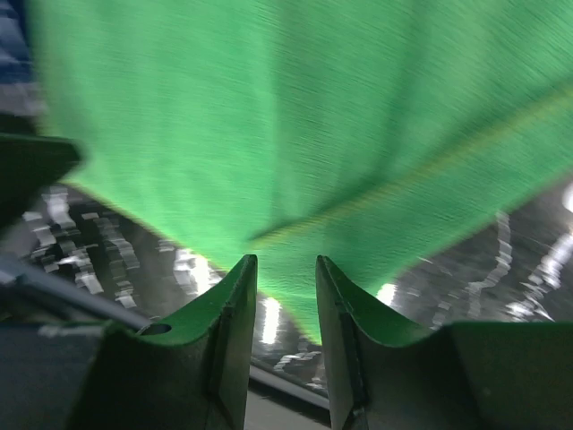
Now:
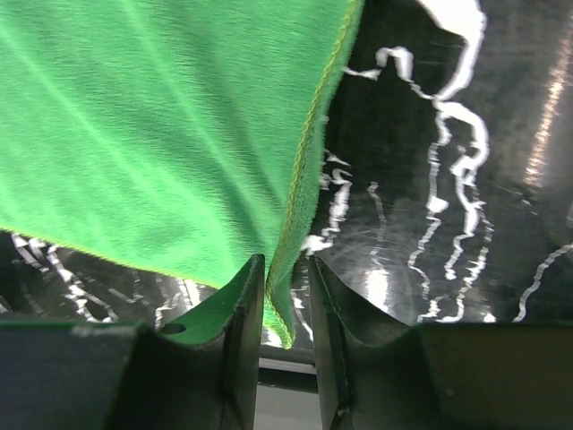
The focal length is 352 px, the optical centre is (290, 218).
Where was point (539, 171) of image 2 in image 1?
out of view
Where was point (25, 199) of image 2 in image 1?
[208, 243]
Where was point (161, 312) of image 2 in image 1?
[287, 359]
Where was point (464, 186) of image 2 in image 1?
out of view
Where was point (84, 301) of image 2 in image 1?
hidden
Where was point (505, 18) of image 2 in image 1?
out of view
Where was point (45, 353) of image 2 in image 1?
on the gripper
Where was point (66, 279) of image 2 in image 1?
hidden
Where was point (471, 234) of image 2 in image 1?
out of view
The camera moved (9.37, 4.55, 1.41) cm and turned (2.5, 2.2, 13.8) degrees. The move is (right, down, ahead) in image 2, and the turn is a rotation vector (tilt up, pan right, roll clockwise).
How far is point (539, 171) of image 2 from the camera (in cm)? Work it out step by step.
Match in image 1: out of view, so can't triangulate
Depth by eye ≈ 12.9 cm
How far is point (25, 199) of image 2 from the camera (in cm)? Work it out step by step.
Match in image 1: (208, 243)
Lens distortion: small
Without the rotation = (208, 243) rotated by (-2.5, -2.2, -13.8) degrees = (204, 279)
Disparity in x = 204 - 25 = 179 px
Pixels from centre = 204 - 290 = -86 px
Depth = (focal length * move right - pixels from centre * move ahead) / disparity = (352 * 9.37 - (-86) * 1.41) / 179 = (3298.24 - (-121.26)) / 179 = 3419.5 / 179 = 19.1 cm
